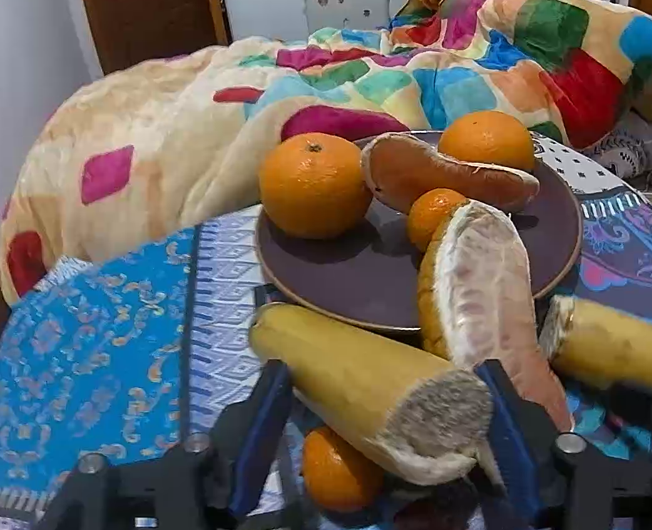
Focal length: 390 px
The dark plate seen at (358, 274) is at a depth of 20.8 centimeters.
The pomelo wedge seen at (446, 174) is at a depth of 19.4 centimeters.
The patterned cloth seen at (90, 341) is at a depth of 21.9 centimeters.
The dark round fruit seen at (434, 518) is at a depth of 10.6 centimeters.
Point (524, 75) is at a depth of 48.5 centimeters.
Point (449, 71) is at a depth of 53.3 centimeters.
Between point (617, 182) and point (636, 321), the object deeper in the scene is point (617, 182).
Measured from the camera, point (392, 430) is 9.0 centimeters away.
